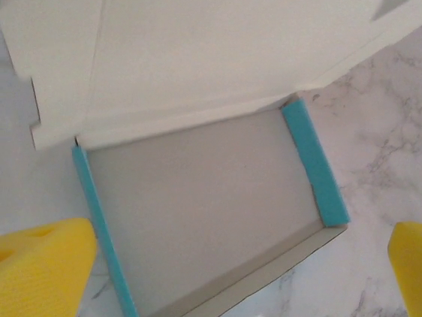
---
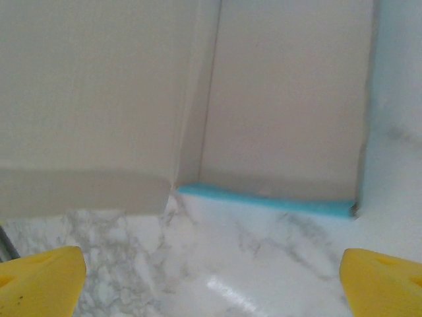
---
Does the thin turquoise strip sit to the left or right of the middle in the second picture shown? right
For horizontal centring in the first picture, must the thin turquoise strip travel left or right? left
